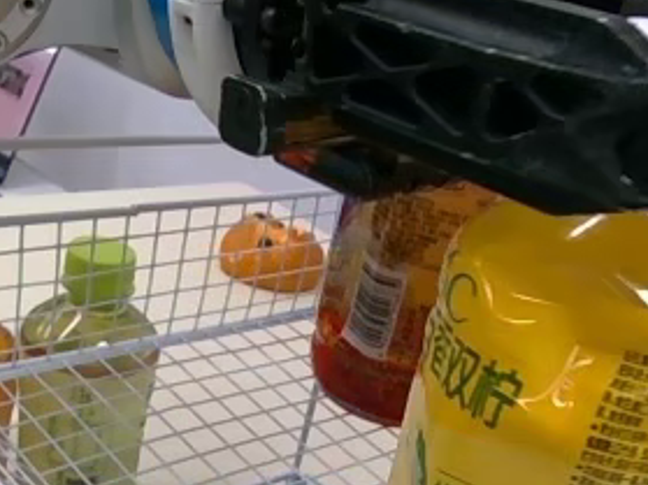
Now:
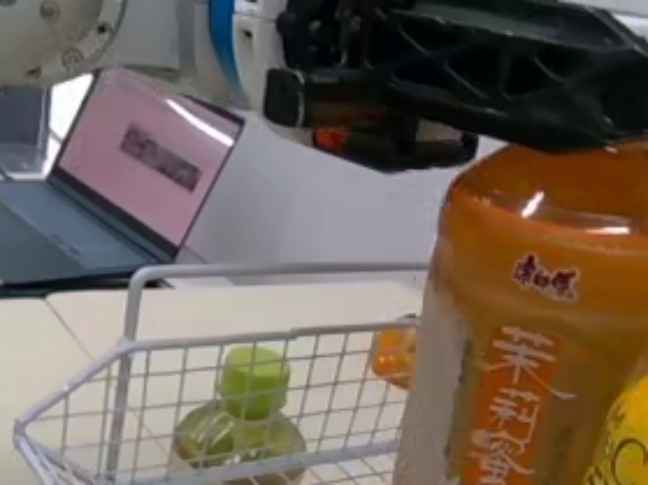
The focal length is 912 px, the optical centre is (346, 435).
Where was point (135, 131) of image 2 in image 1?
out of view
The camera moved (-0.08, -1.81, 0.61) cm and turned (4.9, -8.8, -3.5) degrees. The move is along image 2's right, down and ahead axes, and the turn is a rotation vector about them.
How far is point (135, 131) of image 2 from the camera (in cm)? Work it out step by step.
Same point in image 1: out of view, so can't triangulate
Depth by eye ≈ 114.8 cm
